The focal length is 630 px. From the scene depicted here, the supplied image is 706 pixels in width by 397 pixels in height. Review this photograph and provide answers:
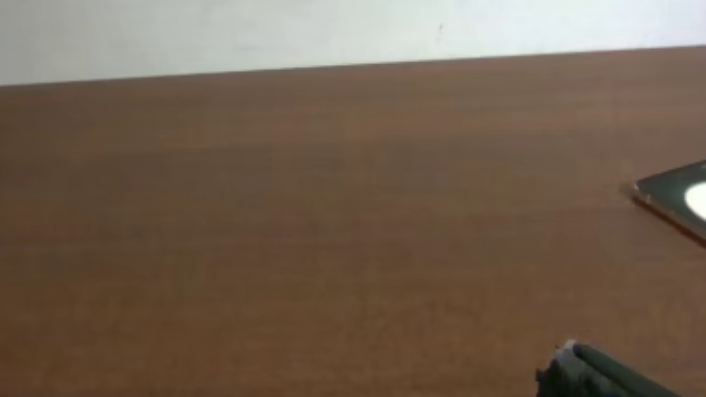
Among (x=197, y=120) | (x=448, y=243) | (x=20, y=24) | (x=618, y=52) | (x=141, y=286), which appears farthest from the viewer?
(x=618, y=52)

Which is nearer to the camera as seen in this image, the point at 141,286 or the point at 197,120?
the point at 141,286

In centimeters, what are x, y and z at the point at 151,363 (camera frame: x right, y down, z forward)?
(-10.0, 8.1, 30.5)

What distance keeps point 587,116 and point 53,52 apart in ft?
1.597

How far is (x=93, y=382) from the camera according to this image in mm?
295

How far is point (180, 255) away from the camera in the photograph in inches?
14.72

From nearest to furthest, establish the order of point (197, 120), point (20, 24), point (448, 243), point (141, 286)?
point (141, 286), point (448, 243), point (197, 120), point (20, 24)

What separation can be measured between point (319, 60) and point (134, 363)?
381 mm

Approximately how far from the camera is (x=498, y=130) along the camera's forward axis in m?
0.502

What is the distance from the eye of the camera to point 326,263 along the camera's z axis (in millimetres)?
371

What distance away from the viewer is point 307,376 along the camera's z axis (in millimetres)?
302

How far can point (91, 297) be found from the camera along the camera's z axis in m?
0.342

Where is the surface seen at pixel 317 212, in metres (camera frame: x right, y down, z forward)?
(-0.024, 0.009, 0.411)

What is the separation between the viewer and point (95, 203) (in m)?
0.418

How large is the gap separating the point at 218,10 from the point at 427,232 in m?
0.315

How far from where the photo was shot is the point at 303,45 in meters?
0.598

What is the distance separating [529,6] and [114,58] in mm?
400

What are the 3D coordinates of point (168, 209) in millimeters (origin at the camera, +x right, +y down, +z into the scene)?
(-125, 7, 414)

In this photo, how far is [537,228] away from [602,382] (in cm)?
31.8

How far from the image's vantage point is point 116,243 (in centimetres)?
38.2

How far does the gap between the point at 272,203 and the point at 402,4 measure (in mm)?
268

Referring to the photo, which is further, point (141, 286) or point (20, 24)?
point (20, 24)

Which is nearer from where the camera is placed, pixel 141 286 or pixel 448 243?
pixel 141 286
